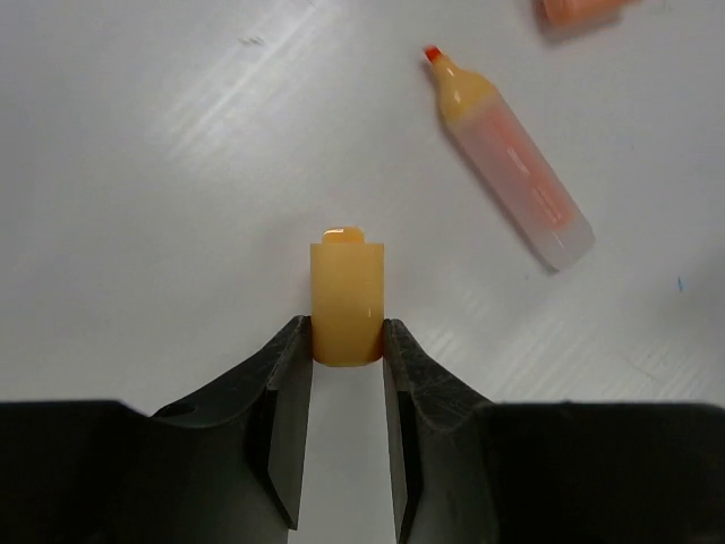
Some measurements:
Prompt: Work out how far pixel (203,170) is from pixel (143,181).
(a) 99 mm (b) 59 mm (c) 35 mm (d) 21 mm
Response: d

Prompt: Work out how far pixel (37,32) is from pixel (270,459).
(a) 364 mm (b) 558 mm (c) 155 mm (d) 238 mm
Response: c

Prompt: Work out how far pixel (262,149) is from pixel (175,389).
(a) 62 mm (b) 141 mm (c) 42 mm (d) 94 mm
Response: d

